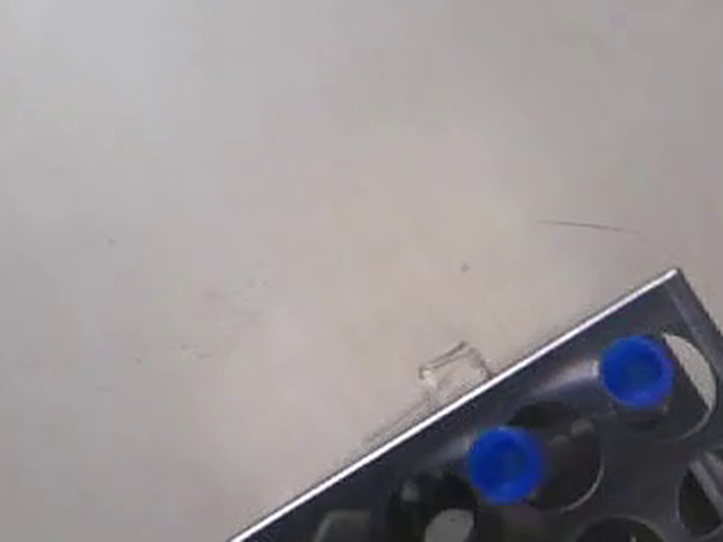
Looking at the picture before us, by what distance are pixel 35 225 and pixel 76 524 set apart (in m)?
0.083

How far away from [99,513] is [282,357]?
63 millimetres

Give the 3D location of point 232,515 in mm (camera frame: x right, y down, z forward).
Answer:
(-34, 65, 303)

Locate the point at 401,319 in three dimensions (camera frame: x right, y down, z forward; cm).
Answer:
(1.1, 1.3, 31.0)

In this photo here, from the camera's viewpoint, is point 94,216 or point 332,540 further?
point 94,216

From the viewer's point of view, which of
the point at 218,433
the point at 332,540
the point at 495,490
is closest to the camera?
the point at 332,540

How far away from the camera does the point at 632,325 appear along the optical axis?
0.720ft

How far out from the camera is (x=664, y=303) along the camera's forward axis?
0.720 feet

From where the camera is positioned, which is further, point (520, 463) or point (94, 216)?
point (94, 216)

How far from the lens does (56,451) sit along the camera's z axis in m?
0.309

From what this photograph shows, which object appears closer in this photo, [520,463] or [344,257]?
[520,463]

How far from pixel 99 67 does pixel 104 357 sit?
83 mm

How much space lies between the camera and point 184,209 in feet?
1.046

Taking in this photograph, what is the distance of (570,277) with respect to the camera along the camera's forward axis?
0.310 m

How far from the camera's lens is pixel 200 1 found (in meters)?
0.330

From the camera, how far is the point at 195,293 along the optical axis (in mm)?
314

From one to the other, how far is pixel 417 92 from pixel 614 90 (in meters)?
0.056

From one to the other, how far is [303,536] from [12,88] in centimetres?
17.4

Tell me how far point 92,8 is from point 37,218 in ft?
0.206

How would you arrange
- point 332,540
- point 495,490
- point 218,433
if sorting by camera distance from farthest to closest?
point 218,433 → point 495,490 → point 332,540

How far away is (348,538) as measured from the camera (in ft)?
0.350

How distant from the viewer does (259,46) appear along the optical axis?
0.326 m

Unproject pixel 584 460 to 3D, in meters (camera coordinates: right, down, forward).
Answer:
(0.043, 0.037, 0.215)
